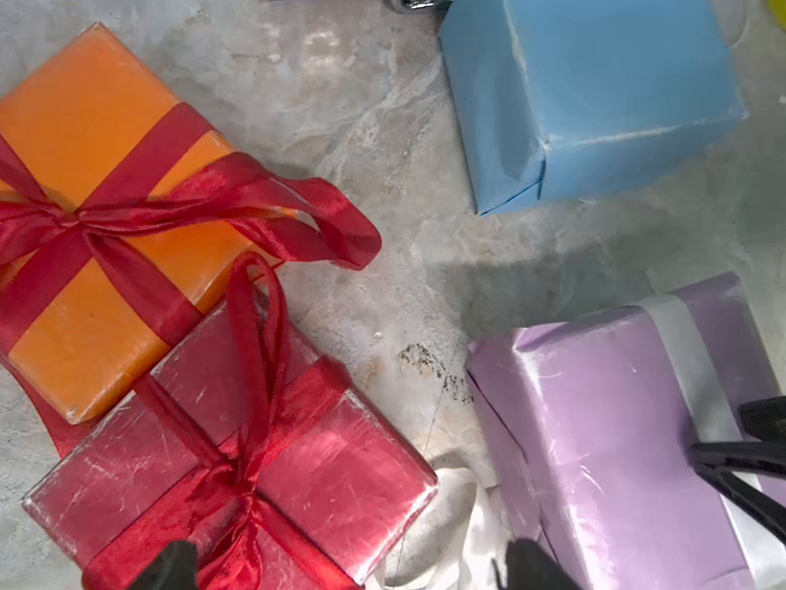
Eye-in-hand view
Q: Which way should the gripper drift, right or left, to bump into the blue box near column 589, row 65?
A: right
Q: For someone behind the camera facing the same way, is the blue box near column 589, row 65 on their left-hand side?
A: no
